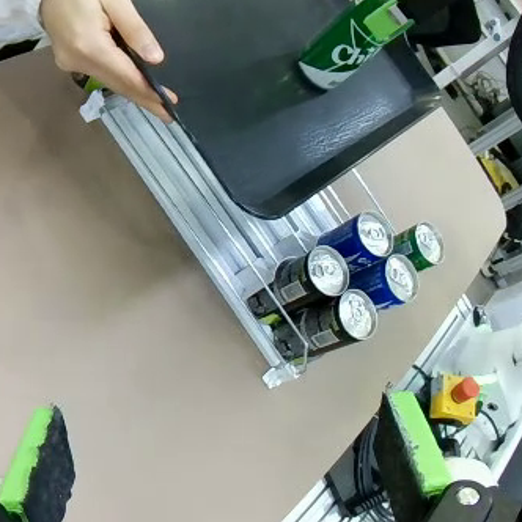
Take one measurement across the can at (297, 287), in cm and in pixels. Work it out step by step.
True size ~ 4.9 cm
Edges: (288, 260), (304, 306)
Apparent size = sqrt((304 - 288)**2 + (306 - 260)**2) = 49 px
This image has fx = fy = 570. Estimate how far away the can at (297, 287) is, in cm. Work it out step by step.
Depth = focal length * true size / apparent size = 570 * 4.9 / 49 = 57.0 cm
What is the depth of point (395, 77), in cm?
62.9
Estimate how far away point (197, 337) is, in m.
0.595
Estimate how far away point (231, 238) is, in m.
0.652
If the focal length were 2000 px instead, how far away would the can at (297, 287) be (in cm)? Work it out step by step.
Depth = focal length * true size / apparent size = 2000 * 4.9 / 49 = 200.0 cm
